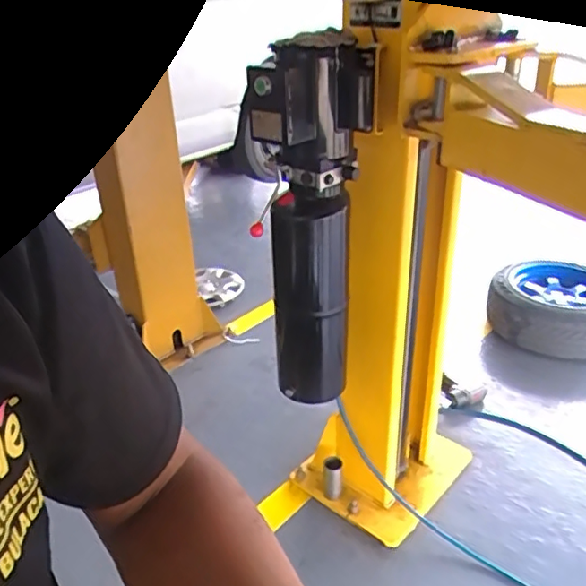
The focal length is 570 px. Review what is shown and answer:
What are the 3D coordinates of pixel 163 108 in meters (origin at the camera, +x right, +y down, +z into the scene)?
(-0.450, -0.639, 1.989)

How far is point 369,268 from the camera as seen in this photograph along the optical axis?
57.95 inches

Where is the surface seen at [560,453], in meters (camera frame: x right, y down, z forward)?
(0.812, 0.488, 1.738)

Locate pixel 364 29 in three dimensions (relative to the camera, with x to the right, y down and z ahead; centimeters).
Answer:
(14.9, -55.2, 119.8)

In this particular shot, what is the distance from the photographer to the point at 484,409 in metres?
2.008

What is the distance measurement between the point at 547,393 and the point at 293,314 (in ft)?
4.487

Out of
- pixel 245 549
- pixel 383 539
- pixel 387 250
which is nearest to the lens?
pixel 245 549

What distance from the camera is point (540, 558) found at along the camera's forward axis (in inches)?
58.56

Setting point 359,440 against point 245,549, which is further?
point 359,440

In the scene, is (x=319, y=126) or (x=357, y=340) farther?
(x=357, y=340)

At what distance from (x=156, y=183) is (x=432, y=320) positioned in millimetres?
1089

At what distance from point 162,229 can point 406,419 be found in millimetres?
1097

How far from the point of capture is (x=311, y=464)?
67.27 inches

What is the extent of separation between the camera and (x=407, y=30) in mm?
1091

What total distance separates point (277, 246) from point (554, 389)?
1.416m

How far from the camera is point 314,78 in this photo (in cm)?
112.1

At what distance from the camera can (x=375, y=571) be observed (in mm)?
1494

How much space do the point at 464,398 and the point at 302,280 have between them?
39.21 inches

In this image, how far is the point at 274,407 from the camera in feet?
6.885

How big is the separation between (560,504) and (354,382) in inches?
26.20

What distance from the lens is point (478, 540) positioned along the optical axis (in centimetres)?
155.7

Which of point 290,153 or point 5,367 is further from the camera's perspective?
point 290,153

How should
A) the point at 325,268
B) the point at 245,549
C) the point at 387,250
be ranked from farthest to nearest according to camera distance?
the point at 387,250, the point at 325,268, the point at 245,549
